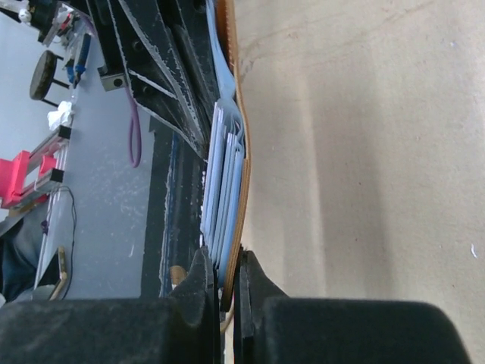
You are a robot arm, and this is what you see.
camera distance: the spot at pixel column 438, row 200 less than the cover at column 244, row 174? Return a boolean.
False
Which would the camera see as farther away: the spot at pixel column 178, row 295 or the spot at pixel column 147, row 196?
In this photo, of the spot at pixel column 178, row 295 and the spot at pixel column 147, row 196, the more distant one is the spot at pixel column 147, row 196.
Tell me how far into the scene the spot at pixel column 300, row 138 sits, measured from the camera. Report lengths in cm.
The distance between the lens and the spot at pixel column 300, row 138 is 28.9 cm.
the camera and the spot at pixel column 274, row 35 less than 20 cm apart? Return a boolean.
False
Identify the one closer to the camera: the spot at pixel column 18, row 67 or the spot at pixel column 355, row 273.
Depth-wise, of the spot at pixel column 18, row 67 and the spot at pixel column 355, row 273, the nearer is the spot at pixel column 355, row 273.
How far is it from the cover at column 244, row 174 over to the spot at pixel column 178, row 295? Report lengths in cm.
The real-world distance between the cover at column 244, row 174 and the spot at pixel column 178, row 295 is approximately 5.0 cm.
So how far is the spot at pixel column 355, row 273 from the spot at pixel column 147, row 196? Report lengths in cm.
The distance of the spot at pixel column 355, row 273 from the spot at pixel column 147, row 196 is about 30.3 cm.
